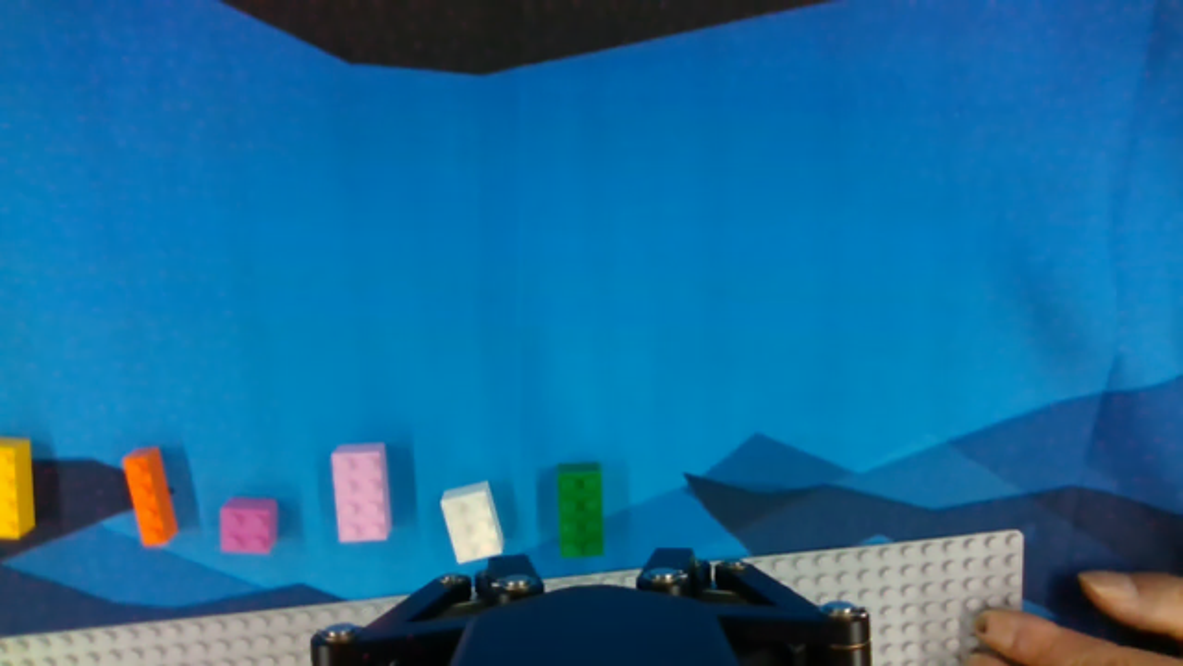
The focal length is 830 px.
[request] For a two-finger grasp, how wide is the white block at (470,511)? Tell me briefly.
[reply] The width of the white block at (470,511) is 0.017 m.
[request] Check the length of the white block at (470,511). Tell me briefly.
[reply] The longest visible dimension of the white block at (470,511) is 0.026 m.
[request] The small green plastic Lego brick — depth? Tell me briefly.
[reply] The depth of the small green plastic Lego brick is 0.293 m.
